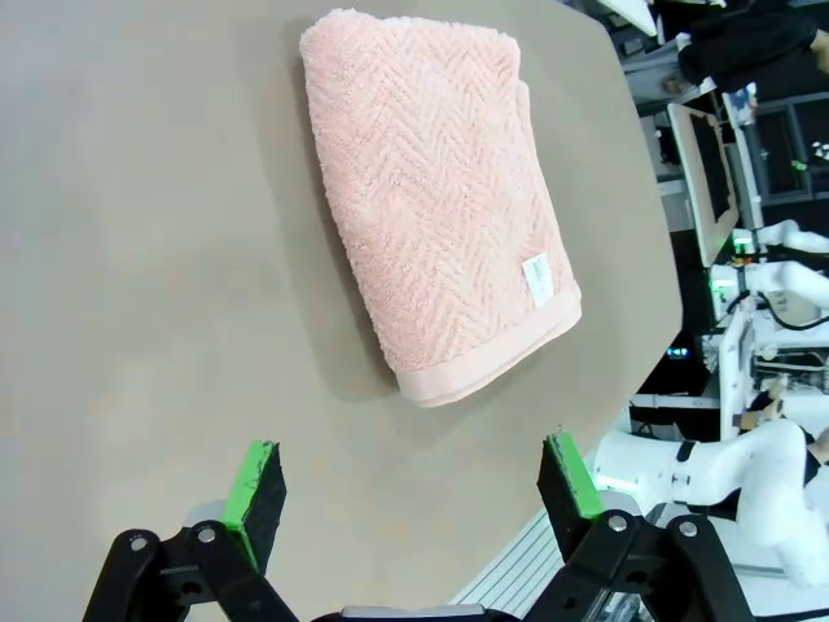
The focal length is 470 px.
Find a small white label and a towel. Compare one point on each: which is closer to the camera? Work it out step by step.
Small white label: at (536, 268), depth ≈ 35.2 cm
Towel: at (419, 103), depth ≈ 28.4 cm
Compare the depths: 28.4 < 35.2
Closer: towel
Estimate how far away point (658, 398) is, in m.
1.932
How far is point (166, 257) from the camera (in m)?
0.227
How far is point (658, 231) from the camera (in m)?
0.745
